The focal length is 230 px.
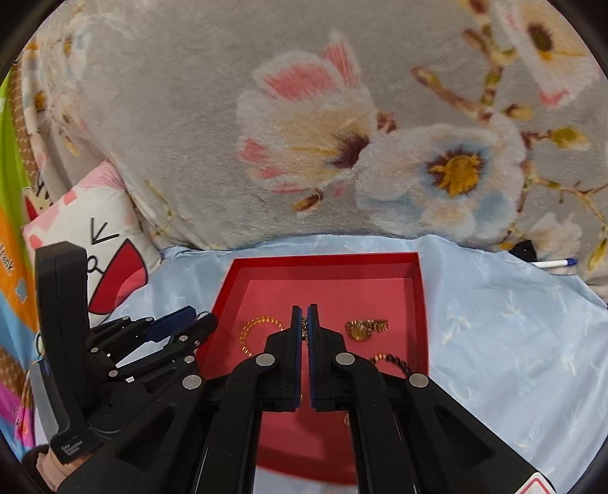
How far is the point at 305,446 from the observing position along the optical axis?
0.600 feet

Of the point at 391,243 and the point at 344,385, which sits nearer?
the point at 344,385

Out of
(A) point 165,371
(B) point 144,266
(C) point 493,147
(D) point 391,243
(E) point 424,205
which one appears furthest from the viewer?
(B) point 144,266

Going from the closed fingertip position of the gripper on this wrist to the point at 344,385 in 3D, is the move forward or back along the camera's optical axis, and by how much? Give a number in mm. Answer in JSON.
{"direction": "back", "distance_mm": 59}

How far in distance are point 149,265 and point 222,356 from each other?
0.317 metres

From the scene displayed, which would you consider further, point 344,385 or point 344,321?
point 344,321

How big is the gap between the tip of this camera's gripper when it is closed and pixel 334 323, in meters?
0.152

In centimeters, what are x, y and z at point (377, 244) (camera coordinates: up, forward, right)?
(1.6, 32.9, 10.3)

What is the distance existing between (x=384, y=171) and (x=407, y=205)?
0.058 metres

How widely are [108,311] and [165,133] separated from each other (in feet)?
1.315

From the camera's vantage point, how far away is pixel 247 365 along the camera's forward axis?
7.3 cm

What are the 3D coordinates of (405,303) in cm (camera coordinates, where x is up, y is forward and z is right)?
(-5.7, 26.0, 12.0)

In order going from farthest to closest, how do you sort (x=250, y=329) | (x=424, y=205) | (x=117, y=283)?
(x=117, y=283) → (x=250, y=329) → (x=424, y=205)

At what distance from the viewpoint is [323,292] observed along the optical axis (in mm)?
304

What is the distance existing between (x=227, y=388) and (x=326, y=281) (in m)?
0.256

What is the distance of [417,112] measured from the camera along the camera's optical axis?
174 mm

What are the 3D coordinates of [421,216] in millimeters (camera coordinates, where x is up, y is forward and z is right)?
(51, 280, 153)

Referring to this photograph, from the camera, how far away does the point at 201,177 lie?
0.322 metres

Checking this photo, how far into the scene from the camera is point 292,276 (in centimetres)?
32.4

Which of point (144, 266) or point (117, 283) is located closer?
point (117, 283)

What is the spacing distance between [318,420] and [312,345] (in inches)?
6.75

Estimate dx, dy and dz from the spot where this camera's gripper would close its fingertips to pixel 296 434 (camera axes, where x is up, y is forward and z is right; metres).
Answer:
(-0.150, 0.064, -0.011)

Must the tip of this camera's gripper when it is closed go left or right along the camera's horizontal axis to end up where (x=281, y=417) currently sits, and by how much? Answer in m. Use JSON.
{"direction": "left", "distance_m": 0.027}

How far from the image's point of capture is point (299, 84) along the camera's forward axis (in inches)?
7.26

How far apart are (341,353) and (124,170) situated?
1.710 ft

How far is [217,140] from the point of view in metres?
0.262

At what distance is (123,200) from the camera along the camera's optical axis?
427mm
